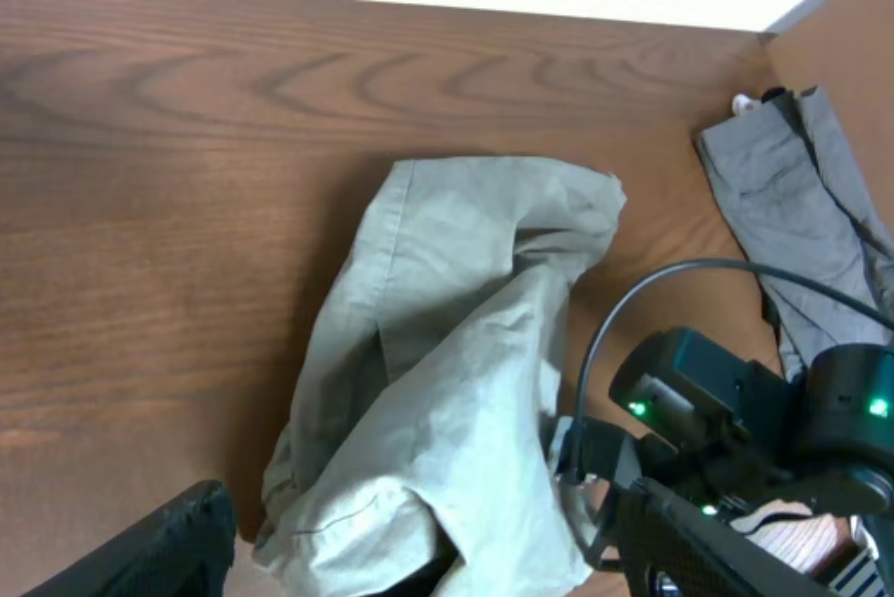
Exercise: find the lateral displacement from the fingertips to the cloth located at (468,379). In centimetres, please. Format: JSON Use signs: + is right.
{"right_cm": 2.5}
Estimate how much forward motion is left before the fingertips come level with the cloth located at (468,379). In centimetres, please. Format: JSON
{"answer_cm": 22.5}
